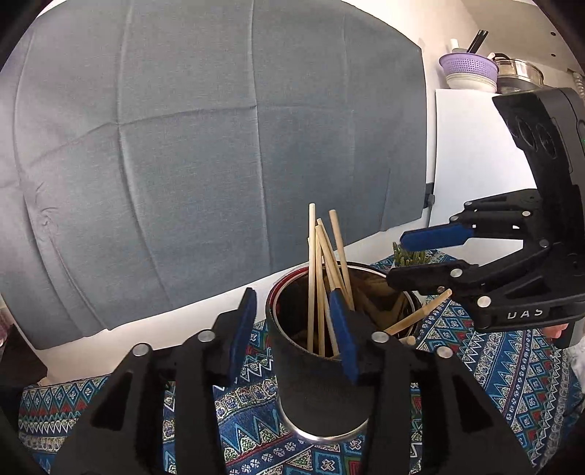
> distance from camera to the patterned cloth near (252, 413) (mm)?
~190 mm.
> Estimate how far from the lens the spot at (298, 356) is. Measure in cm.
~11.0 cm.
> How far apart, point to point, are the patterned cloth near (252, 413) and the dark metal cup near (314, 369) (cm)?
~15.7 cm.
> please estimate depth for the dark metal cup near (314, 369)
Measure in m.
~0.107 m.
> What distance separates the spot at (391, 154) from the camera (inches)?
~20.1 in.
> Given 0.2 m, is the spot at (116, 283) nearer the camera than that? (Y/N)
N.
